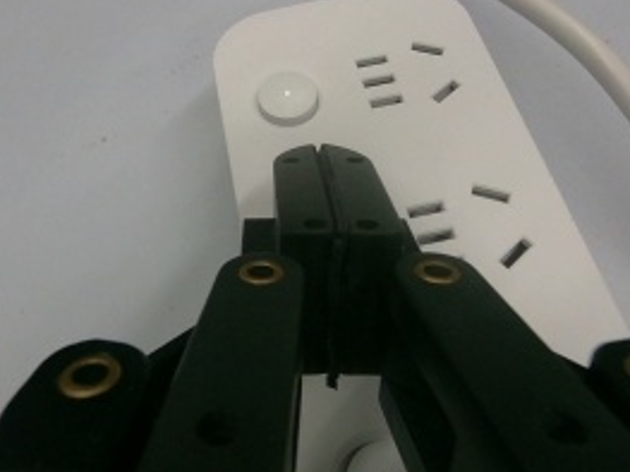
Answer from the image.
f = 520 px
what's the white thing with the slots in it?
a power strip
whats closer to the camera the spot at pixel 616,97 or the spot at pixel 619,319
The spot at pixel 619,319
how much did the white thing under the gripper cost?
can't tell from the photo
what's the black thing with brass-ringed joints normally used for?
gripping and picking things up
